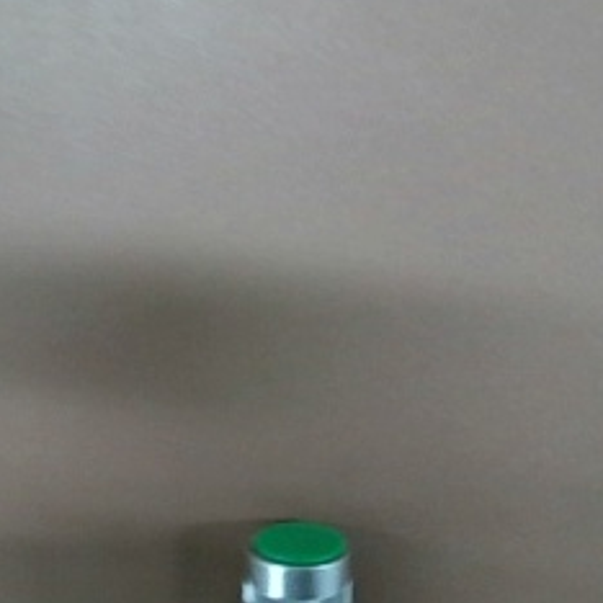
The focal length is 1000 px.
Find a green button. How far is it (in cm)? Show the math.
Location: (297, 545)
Edge pixels: (253, 543), (346, 543)
Span in the image = 346 - 253 = 93 px
Physical span: about 2.4 cm
Depth = focal length * physical span / span in the image = 1000 * 2.4 / 93 = 25.8 cm
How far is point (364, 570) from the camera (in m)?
0.28
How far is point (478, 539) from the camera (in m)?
0.28
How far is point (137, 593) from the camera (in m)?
0.27
